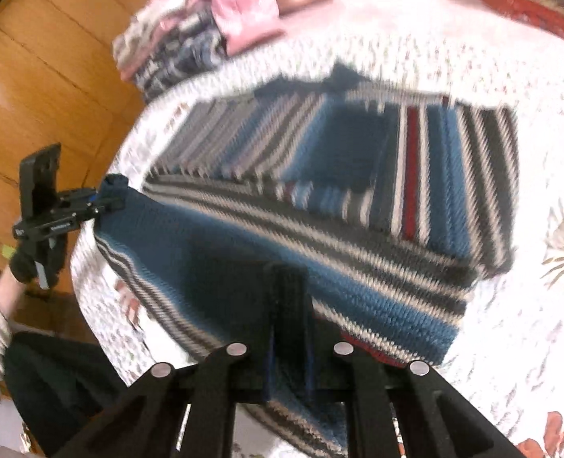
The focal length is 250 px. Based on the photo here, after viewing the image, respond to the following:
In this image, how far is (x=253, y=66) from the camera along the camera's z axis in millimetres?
436

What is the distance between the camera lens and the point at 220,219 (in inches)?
11.66

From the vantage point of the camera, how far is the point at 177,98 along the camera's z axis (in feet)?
1.855

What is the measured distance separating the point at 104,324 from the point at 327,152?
0.512 m

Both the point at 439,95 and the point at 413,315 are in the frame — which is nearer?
the point at 413,315

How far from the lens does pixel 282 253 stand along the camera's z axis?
0.790 feet

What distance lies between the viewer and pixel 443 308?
0.493 feet

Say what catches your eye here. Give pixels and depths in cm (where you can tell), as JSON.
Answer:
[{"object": "wooden cabinet", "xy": [38, 84]}, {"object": "sweater", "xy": [428, 181], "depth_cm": 18.9}]

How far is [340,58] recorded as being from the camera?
1.069 ft

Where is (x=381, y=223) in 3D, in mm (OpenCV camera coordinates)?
(86, -5, 201)

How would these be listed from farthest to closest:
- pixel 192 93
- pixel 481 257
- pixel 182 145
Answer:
pixel 192 93, pixel 182 145, pixel 481 257

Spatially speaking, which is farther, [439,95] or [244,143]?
[244,143]

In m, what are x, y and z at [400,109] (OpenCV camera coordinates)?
(0.129, -0.133, 0.227)

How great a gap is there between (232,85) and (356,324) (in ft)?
1.590

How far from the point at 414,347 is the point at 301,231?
0.148 meters

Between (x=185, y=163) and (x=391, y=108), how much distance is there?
326 millimetres

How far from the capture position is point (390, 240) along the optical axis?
195mm

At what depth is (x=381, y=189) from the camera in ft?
0.690
